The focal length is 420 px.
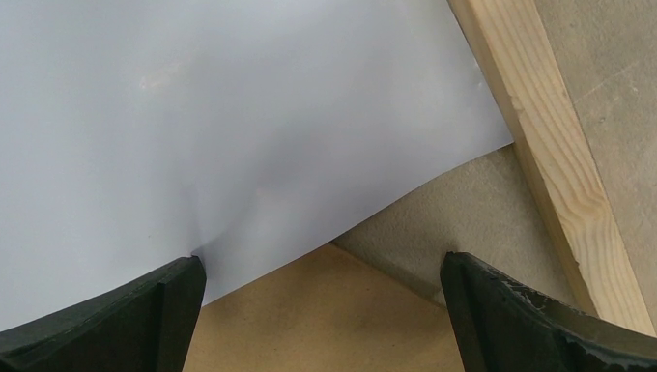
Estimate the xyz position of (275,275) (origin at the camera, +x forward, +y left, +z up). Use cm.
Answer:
(15.4, 1.9, -3.3)

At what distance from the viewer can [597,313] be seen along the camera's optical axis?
130 mm

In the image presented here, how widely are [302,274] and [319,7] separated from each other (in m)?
0.091

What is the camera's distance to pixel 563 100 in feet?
0.363

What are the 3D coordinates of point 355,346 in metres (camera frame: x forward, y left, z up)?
(0.160, -0.011, -0.063)

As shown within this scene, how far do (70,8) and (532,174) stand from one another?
0.152 metres

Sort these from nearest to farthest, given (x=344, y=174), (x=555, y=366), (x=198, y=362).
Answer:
1. (x=555, y=366)
2. (x=344, y=174)
3. (x=198, y=362)

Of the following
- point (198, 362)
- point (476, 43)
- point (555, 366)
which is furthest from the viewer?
point (198, 362)

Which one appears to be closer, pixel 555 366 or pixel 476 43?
pixel 555 366

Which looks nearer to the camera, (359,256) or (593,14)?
(593,14)

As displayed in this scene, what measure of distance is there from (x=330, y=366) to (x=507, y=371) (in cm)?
8.4

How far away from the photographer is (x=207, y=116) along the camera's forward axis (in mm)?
138

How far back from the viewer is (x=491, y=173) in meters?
0.137

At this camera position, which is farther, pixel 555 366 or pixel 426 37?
pixel 426 37

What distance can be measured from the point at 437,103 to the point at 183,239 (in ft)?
0.330

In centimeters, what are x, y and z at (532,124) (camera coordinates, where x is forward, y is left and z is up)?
(11.3, -5.7, 1.7)

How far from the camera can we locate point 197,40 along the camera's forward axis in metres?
0.131

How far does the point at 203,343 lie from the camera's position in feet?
0.547

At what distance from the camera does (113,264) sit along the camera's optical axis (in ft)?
0.521

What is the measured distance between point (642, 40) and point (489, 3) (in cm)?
5.6

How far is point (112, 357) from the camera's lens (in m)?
0.092

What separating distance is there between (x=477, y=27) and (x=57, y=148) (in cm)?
14.1

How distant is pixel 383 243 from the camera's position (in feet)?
0.488
